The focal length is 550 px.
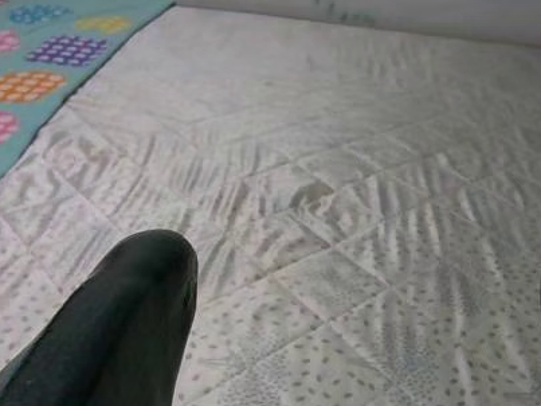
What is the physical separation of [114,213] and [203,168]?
14.7cm

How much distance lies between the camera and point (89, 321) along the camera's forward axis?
0.072 meters

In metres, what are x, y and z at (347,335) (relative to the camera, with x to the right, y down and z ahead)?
(0.079, 0.135, 0.546)

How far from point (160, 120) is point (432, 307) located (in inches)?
21.51

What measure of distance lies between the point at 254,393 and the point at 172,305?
428 mm

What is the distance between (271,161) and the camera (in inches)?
32.44

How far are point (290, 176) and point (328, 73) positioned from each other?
0.409 meters

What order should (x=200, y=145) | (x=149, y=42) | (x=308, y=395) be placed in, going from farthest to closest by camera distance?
(x=149, y=42)
(x=200, y=145)
(x=308, y=395)

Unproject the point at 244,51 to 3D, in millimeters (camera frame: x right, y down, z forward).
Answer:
(-49, -318, 1194)

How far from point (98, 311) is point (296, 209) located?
2.154 ft

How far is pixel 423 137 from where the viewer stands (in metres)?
0.916

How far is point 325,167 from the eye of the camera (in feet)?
2.691

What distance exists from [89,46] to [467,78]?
2.561ft

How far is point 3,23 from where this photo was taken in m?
1.212

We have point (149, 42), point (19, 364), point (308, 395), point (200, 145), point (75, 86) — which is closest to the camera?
point (19, 364)

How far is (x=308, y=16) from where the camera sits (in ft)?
4.690

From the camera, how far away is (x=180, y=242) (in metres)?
0.097

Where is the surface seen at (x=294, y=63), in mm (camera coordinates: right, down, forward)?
(54, -286, 1154)

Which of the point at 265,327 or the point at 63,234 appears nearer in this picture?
the point at 265,327

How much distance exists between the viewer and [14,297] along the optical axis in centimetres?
58.7

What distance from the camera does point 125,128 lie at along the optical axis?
894 mm

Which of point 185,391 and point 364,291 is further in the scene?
point 364,291

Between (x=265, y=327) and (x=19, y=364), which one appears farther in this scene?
(x=265, y=327)
